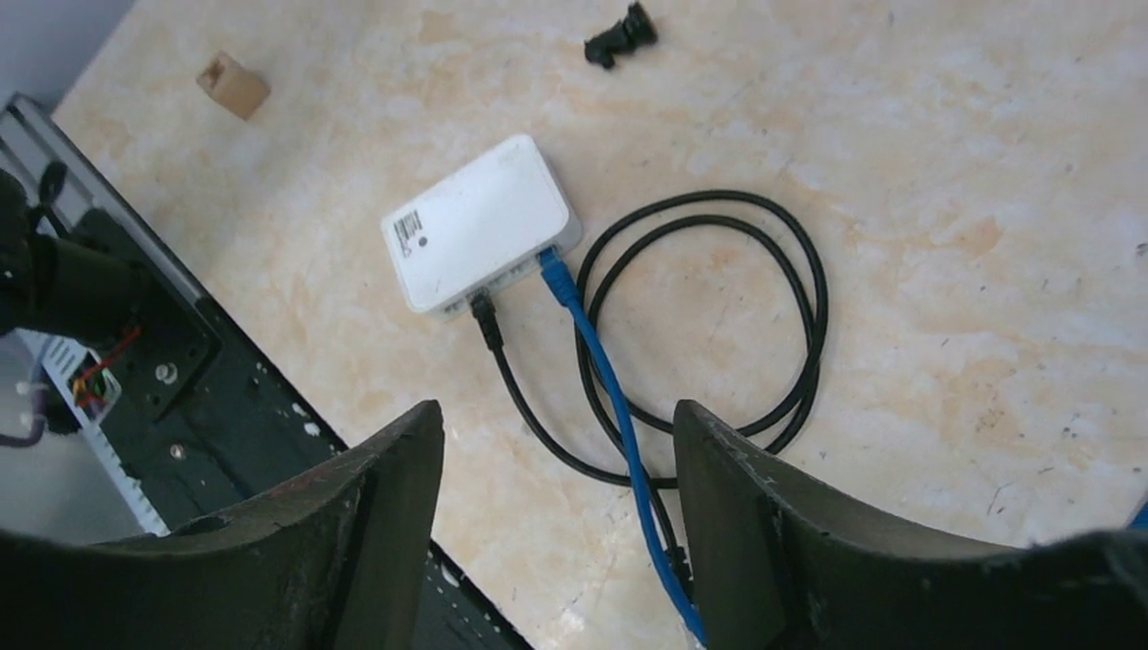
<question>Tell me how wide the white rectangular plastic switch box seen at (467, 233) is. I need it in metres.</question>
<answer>Probably around 0.073 metres.</answer>
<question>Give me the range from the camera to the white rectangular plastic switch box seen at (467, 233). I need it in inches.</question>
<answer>It's roughly 12.7 inches from the lens.</answer>
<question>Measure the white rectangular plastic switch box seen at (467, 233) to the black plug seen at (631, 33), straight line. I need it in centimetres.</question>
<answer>It's about 14.5 centimetres.</answer>
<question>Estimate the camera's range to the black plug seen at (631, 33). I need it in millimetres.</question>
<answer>Maybe 326 millimetres.</answer>
